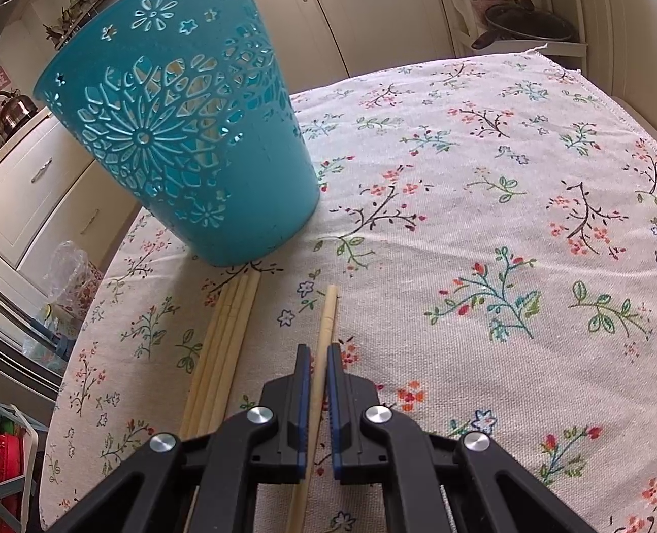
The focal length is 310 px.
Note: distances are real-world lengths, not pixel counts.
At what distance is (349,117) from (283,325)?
0.659ft

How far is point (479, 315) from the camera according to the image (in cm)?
11.6

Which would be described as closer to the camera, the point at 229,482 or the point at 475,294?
the point at 229,482

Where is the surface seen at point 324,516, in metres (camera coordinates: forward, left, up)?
(0.087, 0.001, -0.090)

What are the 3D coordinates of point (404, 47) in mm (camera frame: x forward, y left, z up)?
(857, -262, 748)

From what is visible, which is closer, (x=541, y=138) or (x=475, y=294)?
(x=475, y=294)

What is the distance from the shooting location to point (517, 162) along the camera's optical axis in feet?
0.523

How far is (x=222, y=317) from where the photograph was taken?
16.2 centimetres

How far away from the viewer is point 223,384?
0.134 meters

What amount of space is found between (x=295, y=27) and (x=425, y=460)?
116.8cm

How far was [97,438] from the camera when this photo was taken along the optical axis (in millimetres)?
136

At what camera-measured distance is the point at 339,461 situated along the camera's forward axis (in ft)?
0.213

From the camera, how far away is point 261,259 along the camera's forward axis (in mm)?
183

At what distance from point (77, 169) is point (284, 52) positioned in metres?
1.019

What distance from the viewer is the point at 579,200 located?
0.420 ft

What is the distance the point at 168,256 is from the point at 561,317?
0.254 metres

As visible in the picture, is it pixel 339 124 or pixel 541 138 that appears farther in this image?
pixel 339 124
